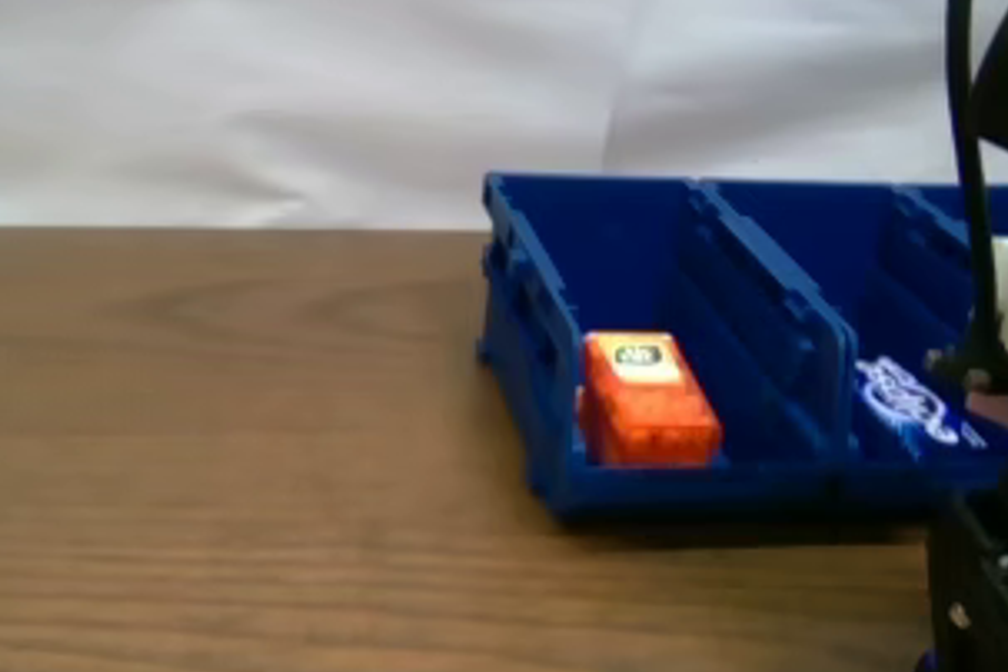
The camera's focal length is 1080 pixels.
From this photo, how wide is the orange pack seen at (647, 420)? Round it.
4 cm
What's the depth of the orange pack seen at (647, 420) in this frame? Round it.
39 cm
